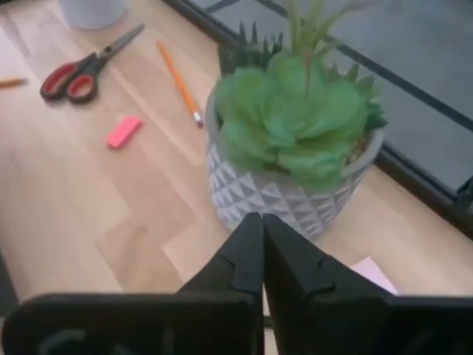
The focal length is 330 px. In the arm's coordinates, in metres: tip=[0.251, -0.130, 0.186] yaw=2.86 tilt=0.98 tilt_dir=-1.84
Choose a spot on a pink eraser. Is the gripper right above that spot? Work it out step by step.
Pink eraser: pixel (125, 128)
Going straight down, the gripper lands at: (239, 339)
Offset right in the picture ~ -0.129 m
Offset up in the picture ~ 0.221 m
Picture right, in the arm's axes = (cos(yaw), sin(yaw)) = (cos(2.86), sin(2.86)) = (-0.961, 0.278)
Picture up, in the arm's axes = (-sin(yaw), cos(yaw)) = (-0.278, -0.961)
Move = offset right * picture right + offset up * picture up = -0.129 * (-0.961, 0.278) + 0.221 * (-0.278, -0.961) = (0.063, -0.248) m
Target = tip + move = (0.251, -0.130) + (0.063, -0.248) = (0.314, -0.378) m
Length of the move = sqrt(0.063**2 + (-0.248)**2) = 0.256 m
Lined up (within 0.02 m)? 0.256 >= 0.02, so no
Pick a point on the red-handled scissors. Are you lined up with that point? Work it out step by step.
Red-handled scissors: pixel (71, 83)
Going straight down, the gripper lands at: (239, 339)
Offset right in the picture ~ -0.211 m
Offset up in the picture ~ 0.294 m
Picture right, in the arm's axes = (cos(yaw), sin(yaw)) = (cos(2.86), sin(2.86)) = (-0.961, 0.278)
Picture up, in the arm's axes = (-sin(yaw), cos(yaw)) = (-0.278, -0.961)
Move = offset right * picture right + offset up * picture up = -0.211 * (-0.961, 0.278) + 0.294 * (-0.278, -0.961) = (0.121, -0.341) m
Target = tip + move = (0.251, -0.130) + (0.121, -0.341) = (0.372, -0.471) m
Length of the move = sqrt(0.121**2 + (-0.341)**2) = 0.362 m
Lined up (within 0.02 m)? 0.362 >= 0.02, so no
